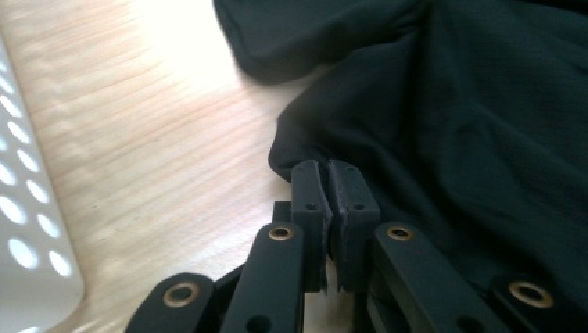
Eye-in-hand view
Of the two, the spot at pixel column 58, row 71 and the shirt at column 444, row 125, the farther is the spot at pixel column 58, row 71.
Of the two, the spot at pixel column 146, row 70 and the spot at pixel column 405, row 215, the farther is the spot at pixel column 146, row 70.
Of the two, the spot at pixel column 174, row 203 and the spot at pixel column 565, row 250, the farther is the spot at pixel column 174, row 203.
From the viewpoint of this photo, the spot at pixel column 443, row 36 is 12 cm away.
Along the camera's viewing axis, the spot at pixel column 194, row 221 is 11 cm out.
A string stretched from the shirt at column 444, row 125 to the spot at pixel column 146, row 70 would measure 14 cm.
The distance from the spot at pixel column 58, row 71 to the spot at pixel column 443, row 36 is 18 cm.
